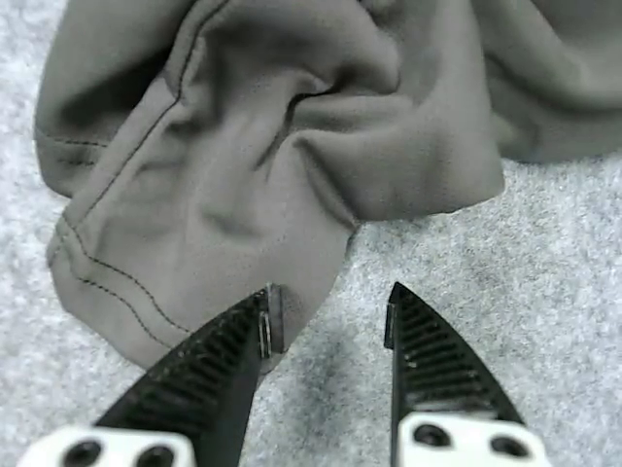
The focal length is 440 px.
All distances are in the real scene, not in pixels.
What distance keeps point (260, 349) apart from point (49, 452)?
56 mm

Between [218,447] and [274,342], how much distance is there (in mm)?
42

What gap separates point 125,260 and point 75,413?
0.06 metres

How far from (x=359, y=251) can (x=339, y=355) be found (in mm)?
35

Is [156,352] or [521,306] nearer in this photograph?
[156,352]

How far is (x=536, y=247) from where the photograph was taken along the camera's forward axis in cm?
15.0

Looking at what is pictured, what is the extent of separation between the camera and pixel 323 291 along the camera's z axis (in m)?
0.13

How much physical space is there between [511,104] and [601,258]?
0.210ft

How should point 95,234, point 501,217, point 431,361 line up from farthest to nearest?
point 501,217 → point 95,234 → point 431,361

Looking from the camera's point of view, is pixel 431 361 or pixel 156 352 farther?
pixel 156 352

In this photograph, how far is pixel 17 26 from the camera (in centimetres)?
12.8

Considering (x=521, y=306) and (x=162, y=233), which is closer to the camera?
(x=162, y=233)

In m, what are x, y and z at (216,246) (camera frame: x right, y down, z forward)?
(-0.023, 0.005, 0.121)

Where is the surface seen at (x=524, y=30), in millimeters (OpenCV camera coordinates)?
(61, -54, 121)

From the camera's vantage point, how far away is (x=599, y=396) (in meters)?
0.16

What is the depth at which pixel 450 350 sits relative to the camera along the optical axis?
0.321 ft

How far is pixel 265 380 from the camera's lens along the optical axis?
145 mm

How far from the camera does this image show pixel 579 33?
5.13 inches

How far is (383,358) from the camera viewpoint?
0.483 ft

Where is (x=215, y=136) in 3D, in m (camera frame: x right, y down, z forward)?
(-0.023, -0.025, 0.120)

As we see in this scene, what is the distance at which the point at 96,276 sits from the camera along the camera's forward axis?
126mm

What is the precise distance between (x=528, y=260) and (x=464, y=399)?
3.25 inches

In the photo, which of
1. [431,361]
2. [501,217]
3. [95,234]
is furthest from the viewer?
[501,217]
